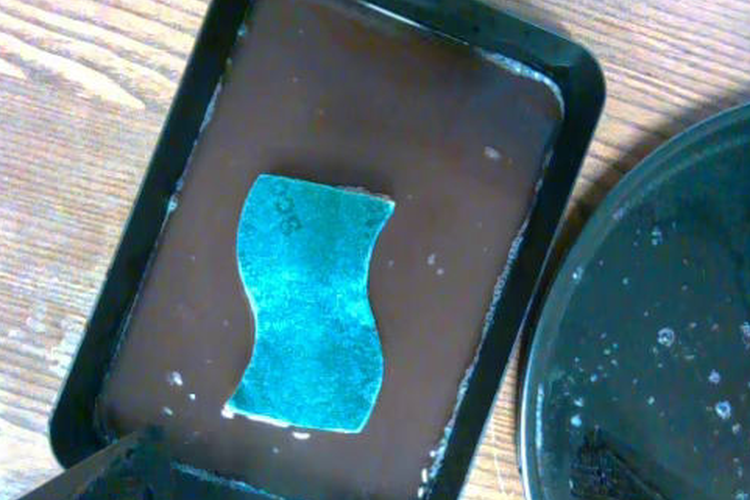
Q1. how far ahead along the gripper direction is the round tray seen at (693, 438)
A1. approximately 0.145 m

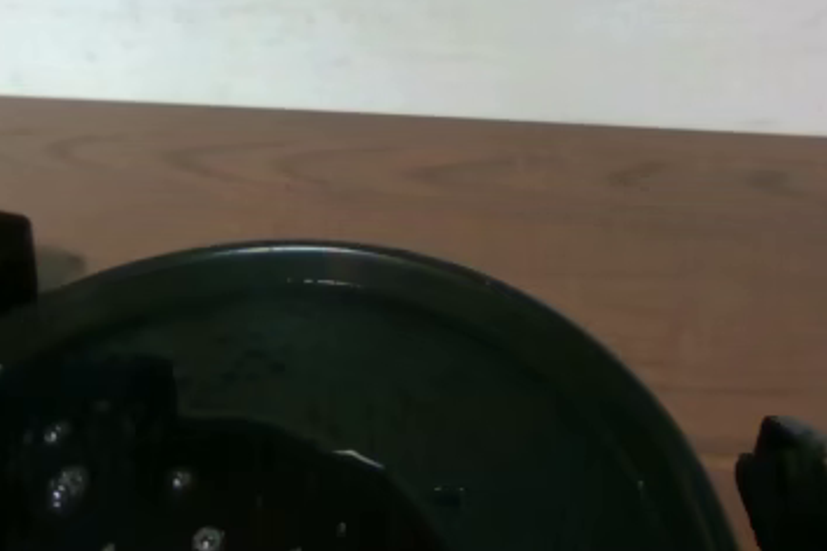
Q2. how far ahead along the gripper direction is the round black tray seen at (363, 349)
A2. approximately 0.239 m

